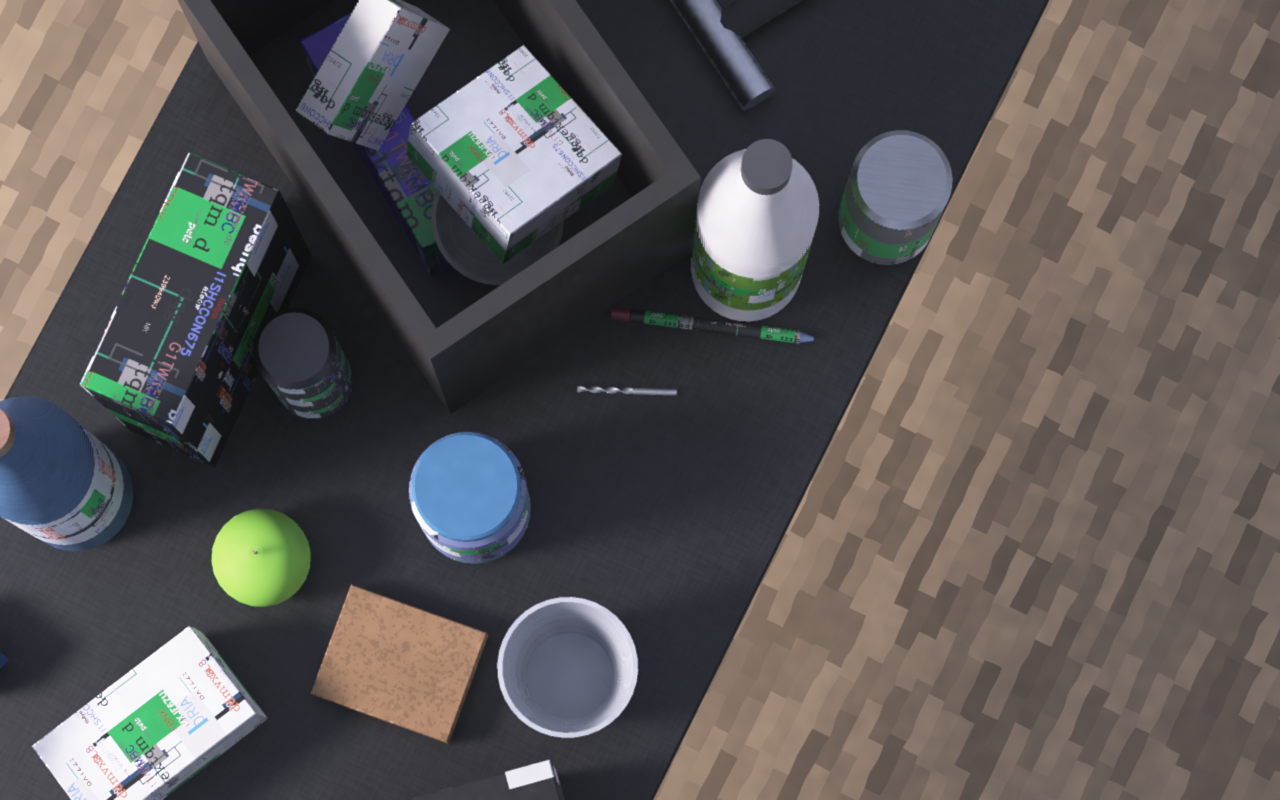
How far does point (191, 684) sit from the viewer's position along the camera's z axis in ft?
6.429

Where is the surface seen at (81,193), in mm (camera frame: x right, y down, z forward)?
(-541, -200, 2932)

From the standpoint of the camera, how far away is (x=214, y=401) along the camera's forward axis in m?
1.953

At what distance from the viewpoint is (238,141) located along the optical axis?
2.085 m

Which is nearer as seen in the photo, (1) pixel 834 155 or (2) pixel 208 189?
(2) pixel 208 189

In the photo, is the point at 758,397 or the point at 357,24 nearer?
the point at 357,24

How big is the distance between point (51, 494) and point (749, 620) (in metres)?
1.135

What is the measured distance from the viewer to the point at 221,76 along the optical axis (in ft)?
6.733

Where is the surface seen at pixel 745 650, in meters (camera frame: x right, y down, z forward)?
(0.100, 0.237, 2.866)

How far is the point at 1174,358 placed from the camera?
2.913 meters

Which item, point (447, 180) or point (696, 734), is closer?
point (447, 180)

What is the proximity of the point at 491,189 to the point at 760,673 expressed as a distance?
106.1 cm

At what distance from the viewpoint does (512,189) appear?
190.0 cm

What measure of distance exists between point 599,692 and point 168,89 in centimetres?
113.7

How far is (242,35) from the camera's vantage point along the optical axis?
204.5cm

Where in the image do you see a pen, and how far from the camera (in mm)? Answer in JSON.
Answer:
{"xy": [709, 325], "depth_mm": 2058}

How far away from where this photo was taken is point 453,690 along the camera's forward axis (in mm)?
2004

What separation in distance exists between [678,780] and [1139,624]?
46.2 cm

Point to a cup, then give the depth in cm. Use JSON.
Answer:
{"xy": [567, 667], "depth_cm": 202.5}
